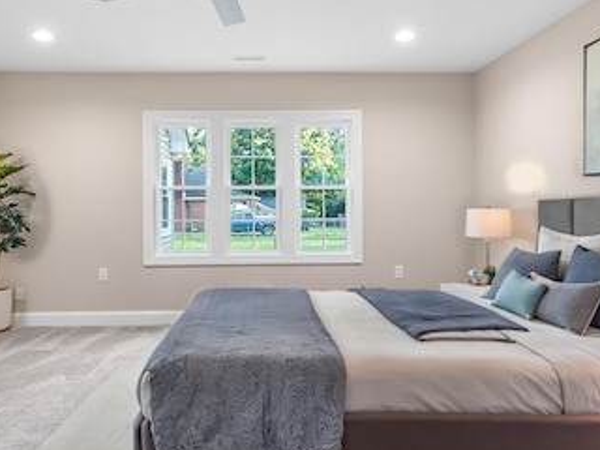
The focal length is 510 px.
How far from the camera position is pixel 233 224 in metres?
5.33

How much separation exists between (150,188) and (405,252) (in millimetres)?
2724

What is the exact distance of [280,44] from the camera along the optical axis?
4.29 m

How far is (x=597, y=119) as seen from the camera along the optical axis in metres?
3.49

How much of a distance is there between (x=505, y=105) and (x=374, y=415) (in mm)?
3632

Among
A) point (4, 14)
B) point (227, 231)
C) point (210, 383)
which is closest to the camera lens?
point (210, 383)

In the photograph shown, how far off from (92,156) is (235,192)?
151 cm

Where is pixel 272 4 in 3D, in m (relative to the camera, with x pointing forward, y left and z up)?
(3.49, 0.21, 1.54)

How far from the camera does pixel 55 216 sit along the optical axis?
4956 mm

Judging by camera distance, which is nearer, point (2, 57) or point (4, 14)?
point (4, 14)

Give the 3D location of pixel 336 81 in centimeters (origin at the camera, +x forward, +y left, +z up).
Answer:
(527, -35, 150)

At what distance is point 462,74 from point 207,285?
3.44m

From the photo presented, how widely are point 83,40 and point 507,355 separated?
3.84 meters

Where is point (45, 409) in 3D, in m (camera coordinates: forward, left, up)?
(2.98, 1.56, -1.12)

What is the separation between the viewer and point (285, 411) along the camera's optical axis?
6.47 feet

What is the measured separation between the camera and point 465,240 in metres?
5.41

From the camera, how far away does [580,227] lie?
139 inches

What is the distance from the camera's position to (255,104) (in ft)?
17.0

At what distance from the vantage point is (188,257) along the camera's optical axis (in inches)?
204

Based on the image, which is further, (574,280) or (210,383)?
(574,280)

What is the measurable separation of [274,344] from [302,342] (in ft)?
0.43

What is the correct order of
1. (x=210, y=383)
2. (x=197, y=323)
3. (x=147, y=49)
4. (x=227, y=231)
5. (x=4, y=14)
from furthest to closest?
1. (x=227, y=231)
2. (x=147, y=49)
3. (x=4, y=14)
4. (x=197, y=323)
5. (x=210, y=383)

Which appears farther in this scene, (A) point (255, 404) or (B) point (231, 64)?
(B) point (231, 64)
